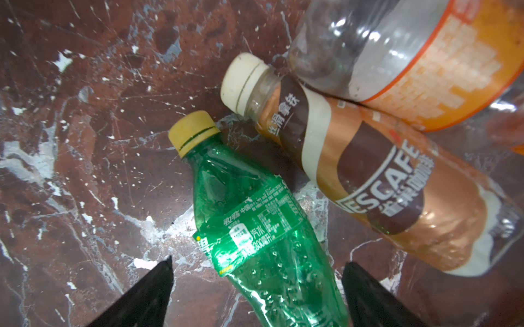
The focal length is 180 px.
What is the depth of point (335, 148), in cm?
9.2
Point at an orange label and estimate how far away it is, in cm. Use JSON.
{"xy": [466, 65], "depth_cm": 7.5}
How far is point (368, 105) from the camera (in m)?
0.099
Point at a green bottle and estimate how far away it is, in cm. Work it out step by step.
Location: (255, 237)
Endpoints: (209, 258), (296, 201)
Size in pixels = √((296 − 209)² + (258 − 201)²) = 104 px
Physical size ≈ 6.4 cm
Depth = focal length × physical size ÷ size in pixels = 180 × 6.4 ÷ 104 = 11.1 cm
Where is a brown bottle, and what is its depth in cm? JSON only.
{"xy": [402, 185], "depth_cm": 8.5}
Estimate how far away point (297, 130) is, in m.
0.099
